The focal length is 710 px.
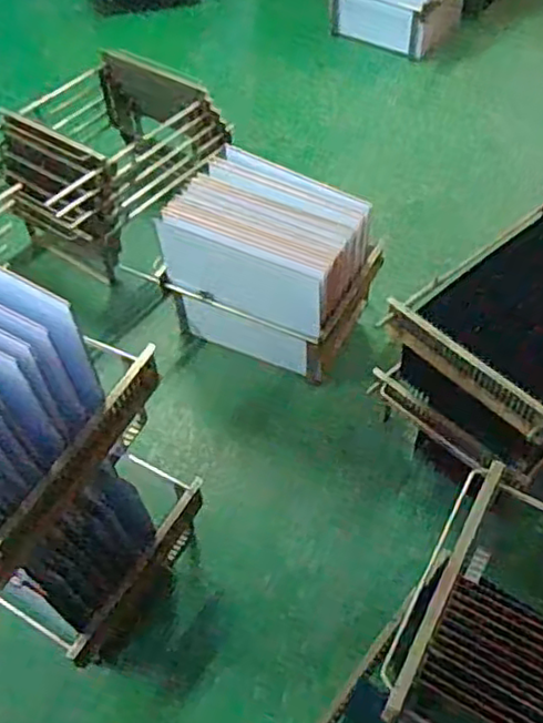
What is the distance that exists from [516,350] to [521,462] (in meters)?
0.246

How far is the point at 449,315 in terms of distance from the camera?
1603mm

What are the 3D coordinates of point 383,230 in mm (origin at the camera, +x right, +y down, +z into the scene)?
(379, -440, 2408)

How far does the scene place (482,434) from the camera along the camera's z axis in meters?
1.601

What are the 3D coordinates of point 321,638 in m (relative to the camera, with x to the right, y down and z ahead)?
(0.112, 0.610, 1.545)

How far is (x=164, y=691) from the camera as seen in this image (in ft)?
4.921

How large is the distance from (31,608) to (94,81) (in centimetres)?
186.3

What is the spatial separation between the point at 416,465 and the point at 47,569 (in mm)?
1009

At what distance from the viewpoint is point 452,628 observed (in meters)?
1.059

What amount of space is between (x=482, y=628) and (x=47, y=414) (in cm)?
71.7

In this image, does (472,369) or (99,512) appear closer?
(99,512)

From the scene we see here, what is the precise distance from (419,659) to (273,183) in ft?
4.220

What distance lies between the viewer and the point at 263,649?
1.530m

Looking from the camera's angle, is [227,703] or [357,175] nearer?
[227,703]

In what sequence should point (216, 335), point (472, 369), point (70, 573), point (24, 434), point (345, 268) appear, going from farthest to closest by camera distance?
point (216, 335), point (345, 268), point (472, 369), point (70, 573), point (24, 434)

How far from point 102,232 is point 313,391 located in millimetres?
787

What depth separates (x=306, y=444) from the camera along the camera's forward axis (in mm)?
1918

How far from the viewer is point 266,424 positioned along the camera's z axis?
196.3 cm

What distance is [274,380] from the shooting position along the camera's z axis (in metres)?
2.019

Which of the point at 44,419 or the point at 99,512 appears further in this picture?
the point at 99,512

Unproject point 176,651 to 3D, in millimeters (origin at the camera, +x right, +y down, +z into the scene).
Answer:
(-209, 641, 1547)

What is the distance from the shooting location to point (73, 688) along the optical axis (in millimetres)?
1502

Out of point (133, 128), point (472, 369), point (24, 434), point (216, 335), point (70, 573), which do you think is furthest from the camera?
point (133, 128)
